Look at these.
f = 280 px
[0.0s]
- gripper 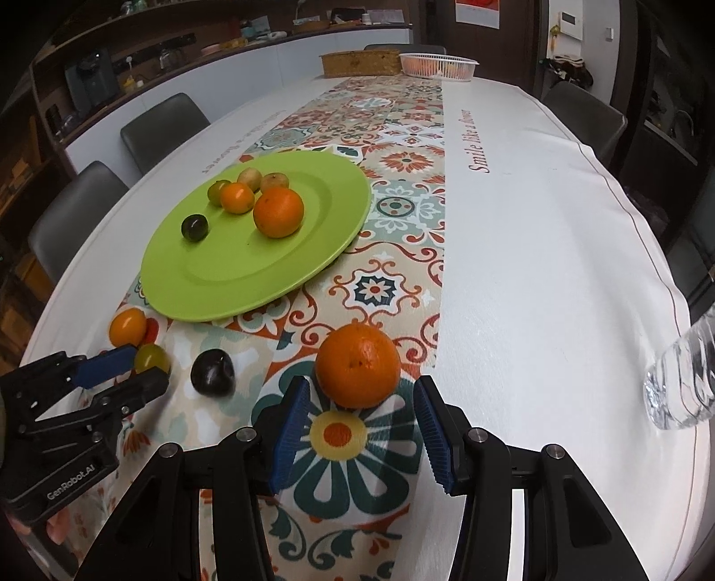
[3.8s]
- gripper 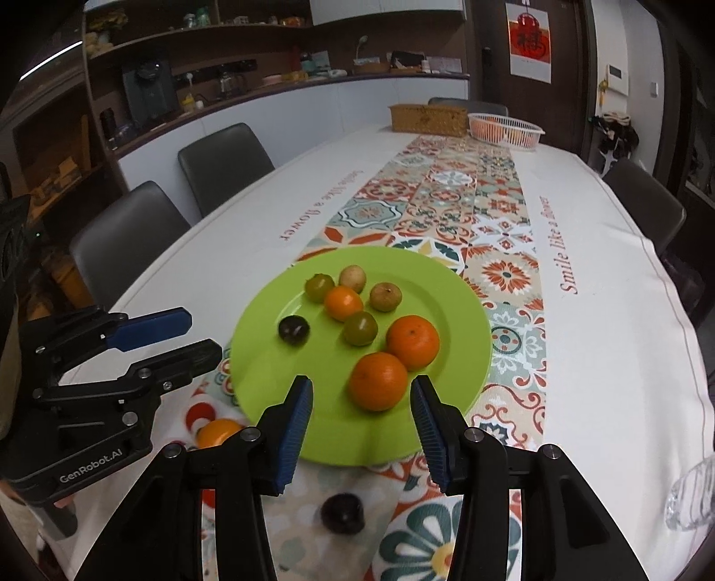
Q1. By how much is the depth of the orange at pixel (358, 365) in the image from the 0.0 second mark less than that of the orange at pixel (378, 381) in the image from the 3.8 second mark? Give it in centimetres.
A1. 5.5cm

